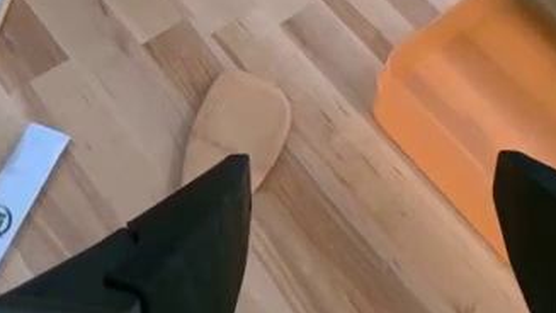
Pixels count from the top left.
### Turn this picture through a half turn: is the orange tray located at (533, 75) then on the left or right of it?
(1) right
(2) left
2

### Pushed sideways the long way to the frame's border, which border does the orange tray located at (533, 75) hit, left or right?
(1) left
(2) right
1

